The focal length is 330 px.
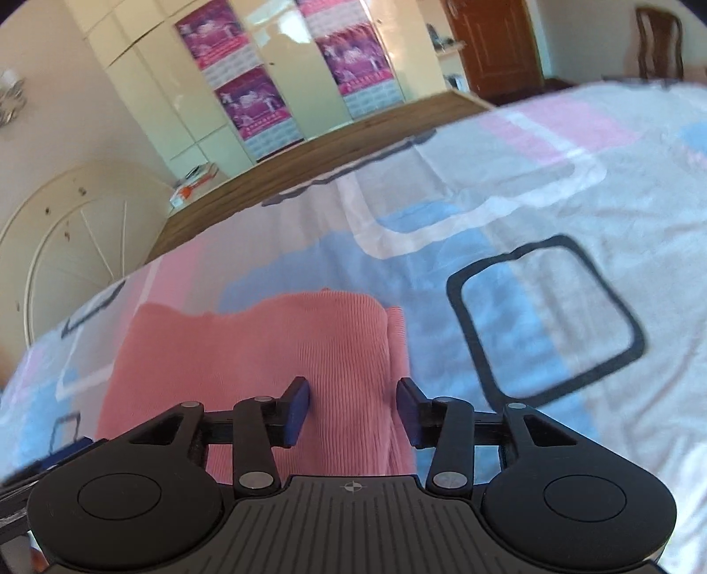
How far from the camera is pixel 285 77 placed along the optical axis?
1.796m

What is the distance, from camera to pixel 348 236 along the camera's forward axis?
0.297m

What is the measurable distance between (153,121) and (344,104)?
1.408 m

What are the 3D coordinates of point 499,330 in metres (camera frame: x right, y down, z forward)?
(0.088, 0.015, 0.182)

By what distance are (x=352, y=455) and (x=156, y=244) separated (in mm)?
2012

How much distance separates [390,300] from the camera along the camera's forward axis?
0.230 metres

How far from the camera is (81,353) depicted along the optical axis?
1.350 ft

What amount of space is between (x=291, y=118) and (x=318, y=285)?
220.9cm

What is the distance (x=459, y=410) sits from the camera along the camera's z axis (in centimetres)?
8.8

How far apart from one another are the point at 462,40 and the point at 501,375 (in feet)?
9.948

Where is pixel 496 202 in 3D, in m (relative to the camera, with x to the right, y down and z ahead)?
(0.121, -0.086, 0.247)

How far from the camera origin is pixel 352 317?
0.550ft

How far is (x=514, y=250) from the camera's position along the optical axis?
211 millimetres

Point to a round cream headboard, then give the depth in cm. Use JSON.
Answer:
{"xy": [80, 239], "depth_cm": 114.8}

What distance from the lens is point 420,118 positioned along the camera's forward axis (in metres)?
1.346

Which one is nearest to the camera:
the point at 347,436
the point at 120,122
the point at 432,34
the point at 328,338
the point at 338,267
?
the point at 347,436

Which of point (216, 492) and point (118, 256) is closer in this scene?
point (216, 492)

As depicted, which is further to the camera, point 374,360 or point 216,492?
point 374,360
